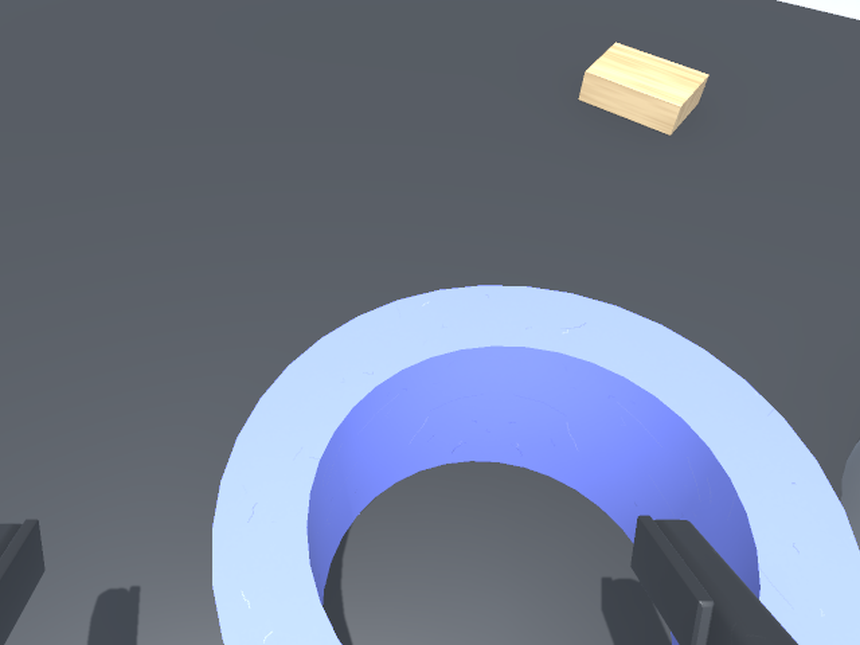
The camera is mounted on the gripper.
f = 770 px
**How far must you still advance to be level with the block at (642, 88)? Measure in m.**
0.164

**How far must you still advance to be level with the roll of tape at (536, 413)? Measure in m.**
0.043

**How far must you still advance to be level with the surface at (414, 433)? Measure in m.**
0.045

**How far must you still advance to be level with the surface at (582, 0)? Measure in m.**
0.240

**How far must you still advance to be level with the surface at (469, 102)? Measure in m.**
0.184

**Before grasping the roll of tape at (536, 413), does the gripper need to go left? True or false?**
false

